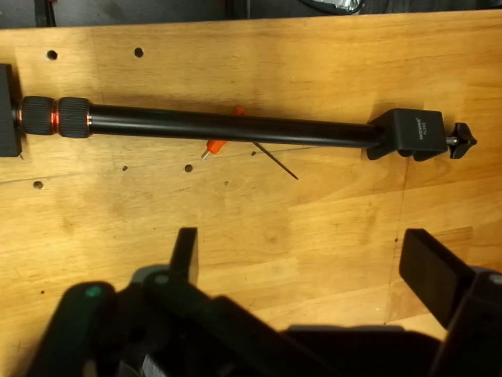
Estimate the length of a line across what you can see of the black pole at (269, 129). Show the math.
Real size ≈ 51.2 cm
Opposite edges: (19, 121), (472, 137)
Apparent size = √((472 − 19)² + (137 − 121)²) = 453 px
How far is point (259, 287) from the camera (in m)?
0.523
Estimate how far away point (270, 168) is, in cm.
46.2
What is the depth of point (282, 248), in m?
0.509
